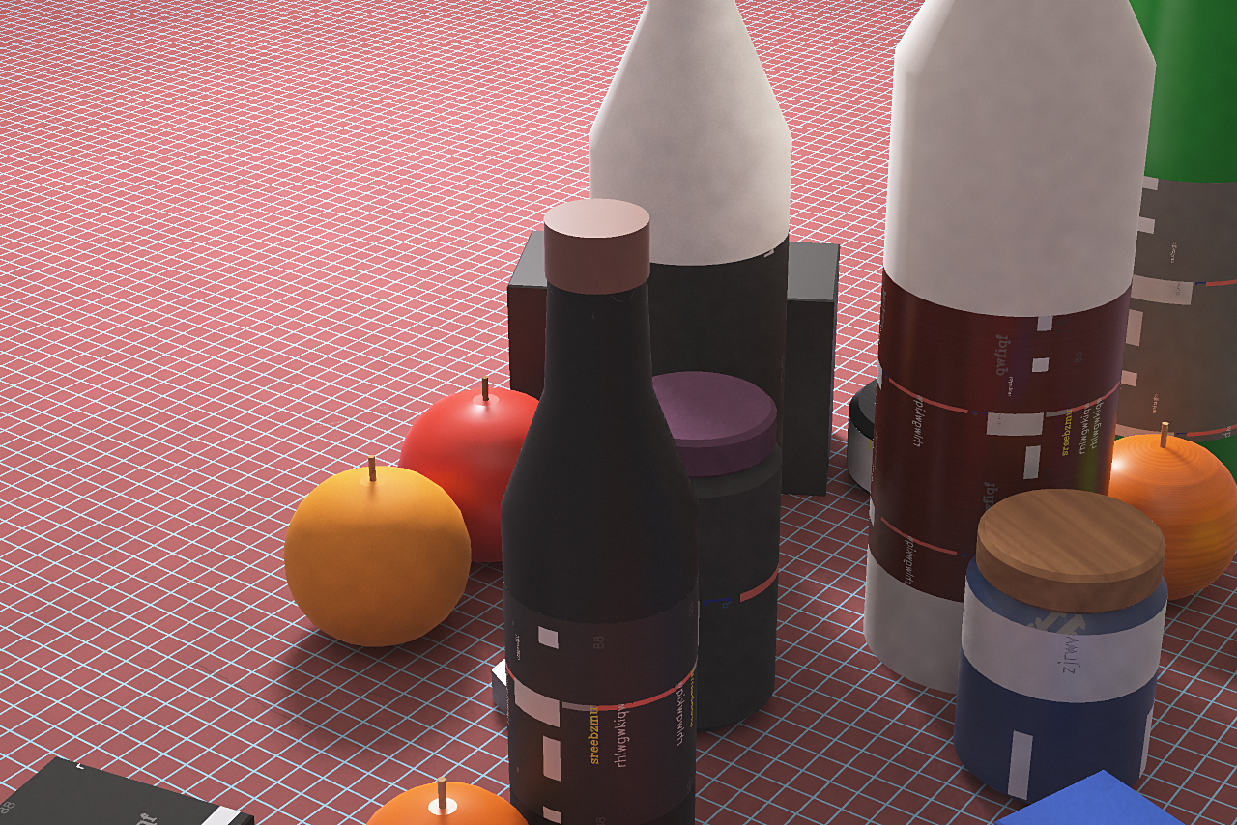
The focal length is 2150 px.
straight-line distance pixel <871, 647> to pixel <595, 597> (inches): 9
straight-line distance the bottle located at <600, 552> to the jar located at <1059, 642> (inches): 7
straight-line distance pixel <1066, 392> to pixel <902, 350> (inches): 2
straight-line distance pixel <888, 528> to pixel <1097, 490> (inches): 3
estimated depth of the jar located at <1059, 642> (inches): 28
depth reading for the bottle located at <600, 552> (inches): 24
